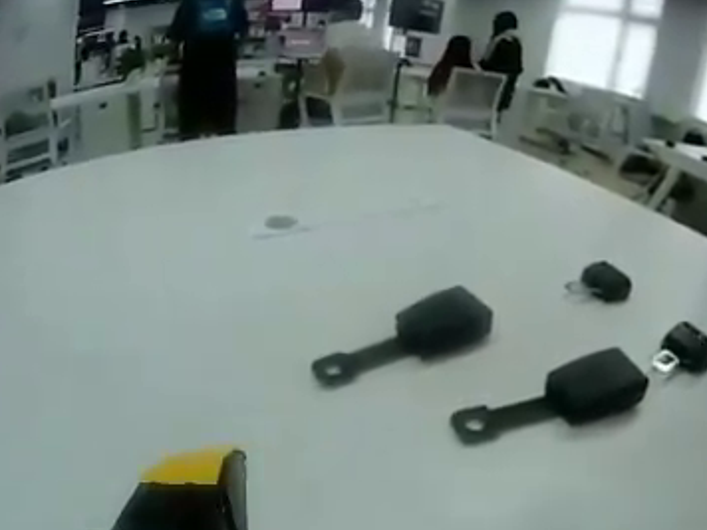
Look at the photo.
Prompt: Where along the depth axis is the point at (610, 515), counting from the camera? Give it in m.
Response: 0.189 m

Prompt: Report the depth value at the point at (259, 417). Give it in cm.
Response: 27.8 cm

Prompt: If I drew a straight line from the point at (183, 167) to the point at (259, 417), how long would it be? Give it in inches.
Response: 26.0 in

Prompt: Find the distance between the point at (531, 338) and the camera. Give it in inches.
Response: 13.8 in

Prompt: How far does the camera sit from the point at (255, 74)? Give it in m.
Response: 3.115 m

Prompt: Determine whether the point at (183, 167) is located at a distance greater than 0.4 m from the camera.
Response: Yes

